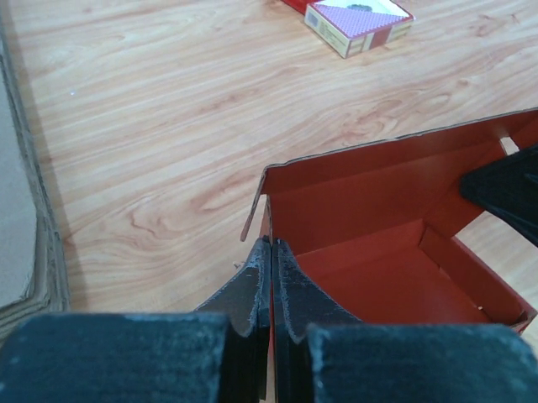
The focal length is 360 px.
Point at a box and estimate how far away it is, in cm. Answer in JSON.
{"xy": [356, 24], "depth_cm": 35.3}
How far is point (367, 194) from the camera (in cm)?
17.5
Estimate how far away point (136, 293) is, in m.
0.211
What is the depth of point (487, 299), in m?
0.206
